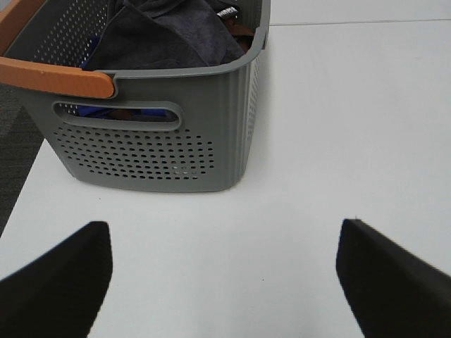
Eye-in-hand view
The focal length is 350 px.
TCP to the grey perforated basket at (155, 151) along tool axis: 24.5 cm
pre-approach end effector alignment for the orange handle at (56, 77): Left by 13.7 cm, up by 2.9 cm
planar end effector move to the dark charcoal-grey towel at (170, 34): Left by 6.6 cm, up by 5.6 cm
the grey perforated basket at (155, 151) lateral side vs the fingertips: Left
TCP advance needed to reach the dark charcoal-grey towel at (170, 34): 38.7 cm
